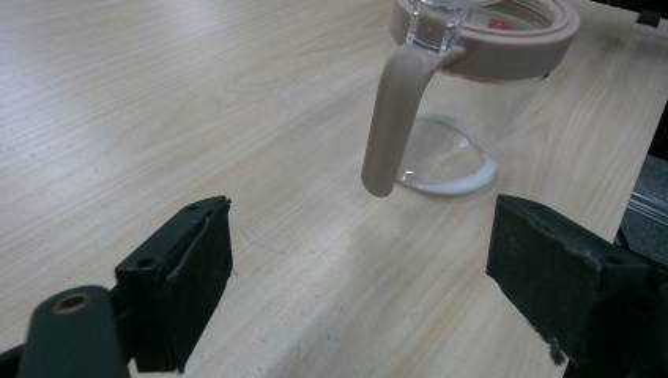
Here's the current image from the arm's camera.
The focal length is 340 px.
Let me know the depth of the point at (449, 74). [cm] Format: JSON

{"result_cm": 14}

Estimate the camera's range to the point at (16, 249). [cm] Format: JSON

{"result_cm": 16}

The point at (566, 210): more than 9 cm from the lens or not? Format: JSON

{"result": true}

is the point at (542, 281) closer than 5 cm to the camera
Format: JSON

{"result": false}

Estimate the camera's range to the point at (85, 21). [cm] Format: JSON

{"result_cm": 32}

